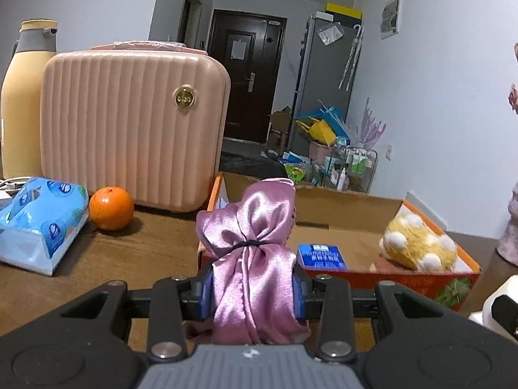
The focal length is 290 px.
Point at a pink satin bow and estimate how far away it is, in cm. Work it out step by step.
Location: (252, 278)
Edges: (213, 268), (295, 259)
Size in the image = sqrt((295 - 213)^2 + (268 - 259)^2) = 82 px
True size ≈ 3.7 cm
Distance from the camera = focal length * true size / size in the image = 290 * 3.7 / 82 = 13.1 cm
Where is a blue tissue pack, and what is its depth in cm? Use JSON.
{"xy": [32, 233], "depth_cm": 22.3}
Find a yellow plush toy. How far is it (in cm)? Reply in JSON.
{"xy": [408, 242], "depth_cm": 29.8}
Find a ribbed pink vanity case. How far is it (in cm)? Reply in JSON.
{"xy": [134, 115], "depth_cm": 36.1}
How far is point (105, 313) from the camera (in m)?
0.071
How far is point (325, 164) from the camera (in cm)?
233.9
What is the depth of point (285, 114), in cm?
390.0
